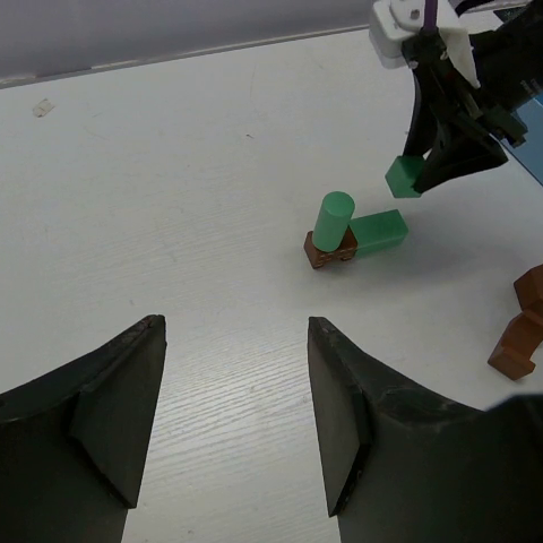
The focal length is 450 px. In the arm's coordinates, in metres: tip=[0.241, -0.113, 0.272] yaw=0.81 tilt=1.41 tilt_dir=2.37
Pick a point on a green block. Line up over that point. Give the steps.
Green block: at (380, 231)
Spot straight below the gripper: (220, 450)
Offset right in the image ~ 0.156 m
Offset up in the image ~ 0.212 m
Image right, in the arm's axes = (cos(yaw), sin(yaw)) = (cos(0.81), sin(0.81)) = (0.689, 0.724)
Image up, in the arm's axes = (-sin(yaw), cos(yaw)) = (-0.724, 0.689)
Move = offset right * image right + offset up * image up = 0.156 * (0.689, 0.724) + 0.212 * (-0.724, 0.689) = (-0.046, 0.259) m
New position = tip + move = (0.241, -0.113) + (-0.046, 0.259) = (0.195, 0.146) m
Distance to move = sqrt((-0.046)**2 + 0.259**2) = 0.263 m
Lined up before the move (within 0.02 m)? 0.263 >= 0.02, so no
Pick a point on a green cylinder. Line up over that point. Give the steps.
Green cylinder: at (338, 204)
Spot straight below the gripper: (220, 450)
Offset right in the image ~ 0.095 m
Offset up in the image ~ 0.194 m
Image right, in the arm's axes = (cos(yaw), sin(yaw)) = (cos(0.81), sin(0.81)) = (0.689, 0.724)
Image up, in the arm's axes = (-sin(yaw), cos(yaw)) = (-0.724, 0.689)
Move = offset right * image right + offset up * image up = 0.095 * (0.689, 0.724) + 0.194 * (-0.724, 0.689) = (-0.075, 0.202) m
New position = tip + move = (0.241, -0.113) + (-0.075, 0.202) = (0.166, 0.089) m
Distance to move = sqrt((-0.075)**2 + 0.202**2) = 0.215 m
Lined up before the move (within 0.02 m)? 0.215 >= 0.02, so no
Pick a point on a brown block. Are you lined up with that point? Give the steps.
Brown block: at (536, 289)
Spot straight below the gripper: (220, 450)
Offset right in the image ~ 0.304 m
Offset up in the image ~ 0.149 m
Image right, in the arm's axes = (cos(yaw), sin(yaw)) = (cos(0.81), sin(0.81)) = (0.689, 0.724)
Image up, in the arm's axes = (-sin(yaw), cos(yaw)) = (-0.724, 0.689)
Move = offset right * image right + offset up * image up = 0.304 * (0.689, 0.724) + 0.149 * (-0.724, 0.689) = (0.102, 0.323) m
New position = tip + move = (0.241, -0.113) + (0.102, 0.323) = (0.343, 0.210) m
Distance to move = sqrt(0.102**2 + 0.323**2) = 0.339 m
Lined up (within 0.02 m)? 0.339 >= 0.02, so no
